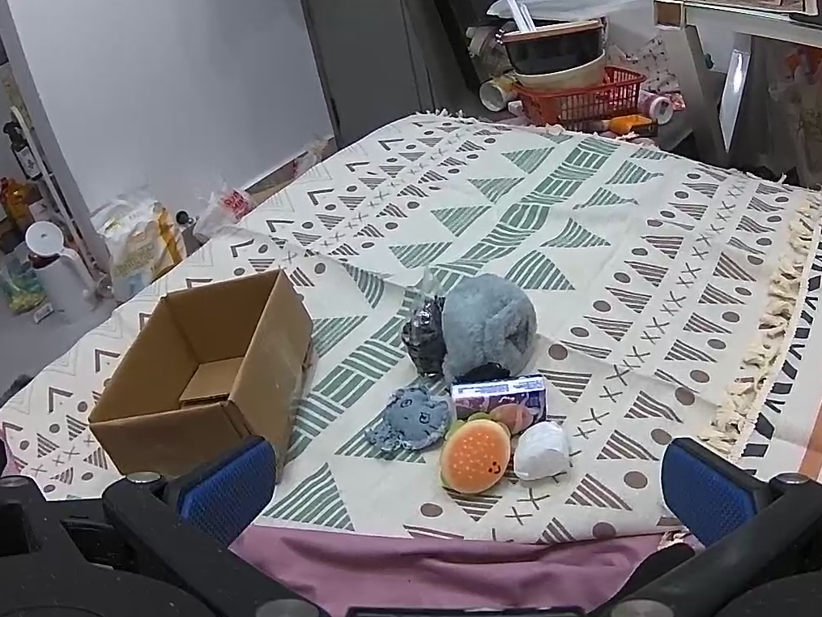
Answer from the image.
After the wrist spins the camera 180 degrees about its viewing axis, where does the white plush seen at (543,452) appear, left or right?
Left.
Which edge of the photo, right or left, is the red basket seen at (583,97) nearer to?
Right.
